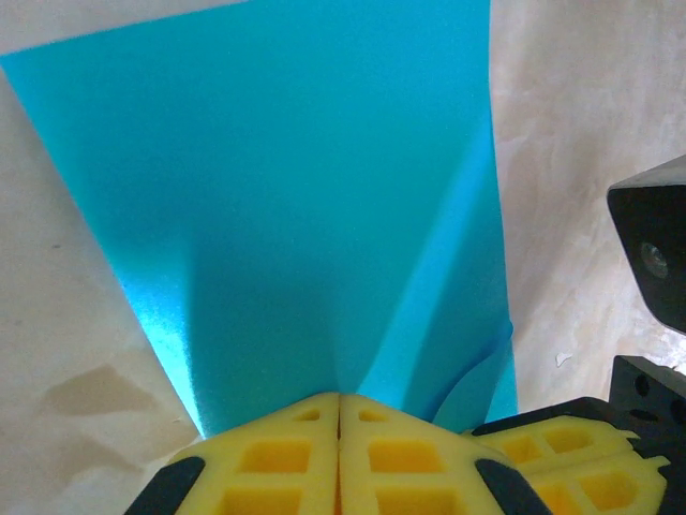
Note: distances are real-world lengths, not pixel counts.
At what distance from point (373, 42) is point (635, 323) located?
0.795 ft

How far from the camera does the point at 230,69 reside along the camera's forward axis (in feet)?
0.212

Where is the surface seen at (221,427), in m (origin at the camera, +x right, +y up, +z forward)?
(-0.021, -0.030, 0.076)

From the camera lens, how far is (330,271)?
8.5 cm

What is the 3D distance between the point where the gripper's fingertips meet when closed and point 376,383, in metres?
0.013

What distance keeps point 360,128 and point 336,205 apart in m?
0.016

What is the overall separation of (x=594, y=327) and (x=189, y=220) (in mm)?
200

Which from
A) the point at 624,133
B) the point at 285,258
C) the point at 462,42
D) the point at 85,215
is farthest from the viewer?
the point at 624,133

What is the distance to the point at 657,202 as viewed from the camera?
3.99 inches

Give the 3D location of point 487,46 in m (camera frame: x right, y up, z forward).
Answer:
(0.038, 0.054, 0.105)

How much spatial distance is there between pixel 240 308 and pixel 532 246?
10.7 centimetres

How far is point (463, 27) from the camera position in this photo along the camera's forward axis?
0.099 meters

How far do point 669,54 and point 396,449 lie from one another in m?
0.225

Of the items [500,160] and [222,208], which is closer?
[222,208]

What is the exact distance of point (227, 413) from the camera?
0.076m

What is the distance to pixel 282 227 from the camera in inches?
2.99

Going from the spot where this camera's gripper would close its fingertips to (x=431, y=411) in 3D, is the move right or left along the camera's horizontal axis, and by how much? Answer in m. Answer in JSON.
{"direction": "right", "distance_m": 0.026}

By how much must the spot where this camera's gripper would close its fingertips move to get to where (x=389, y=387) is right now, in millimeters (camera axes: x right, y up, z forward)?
(13, 3, 11)

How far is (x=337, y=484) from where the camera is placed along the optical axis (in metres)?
0.063

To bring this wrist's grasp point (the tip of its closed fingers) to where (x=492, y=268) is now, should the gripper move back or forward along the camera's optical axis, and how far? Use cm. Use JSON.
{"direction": "forward", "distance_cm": 3.3}

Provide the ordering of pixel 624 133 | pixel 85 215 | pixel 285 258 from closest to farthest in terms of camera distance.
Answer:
pixel 85 215, pixel 285 258, pixel 624 133

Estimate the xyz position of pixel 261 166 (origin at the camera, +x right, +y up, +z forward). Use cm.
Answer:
(-1.3, 1.6, 7.1)

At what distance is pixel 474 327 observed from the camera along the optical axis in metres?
0.126

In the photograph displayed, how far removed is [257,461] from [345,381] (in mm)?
28

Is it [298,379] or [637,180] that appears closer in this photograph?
[298,379]

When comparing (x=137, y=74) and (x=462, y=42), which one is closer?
(x=137, y=74)

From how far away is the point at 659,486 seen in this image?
86 mm
